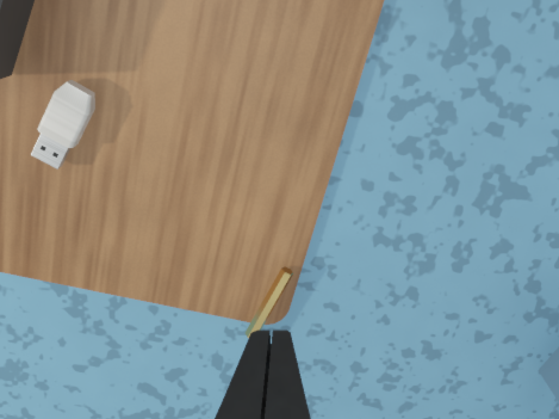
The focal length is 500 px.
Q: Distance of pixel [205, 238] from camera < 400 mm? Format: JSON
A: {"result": true}
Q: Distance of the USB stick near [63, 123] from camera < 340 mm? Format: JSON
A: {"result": true}
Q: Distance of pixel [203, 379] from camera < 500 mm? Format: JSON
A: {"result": true}
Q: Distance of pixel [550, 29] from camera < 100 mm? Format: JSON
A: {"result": false}
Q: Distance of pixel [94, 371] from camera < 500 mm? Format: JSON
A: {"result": true}
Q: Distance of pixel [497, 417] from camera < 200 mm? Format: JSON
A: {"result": false}
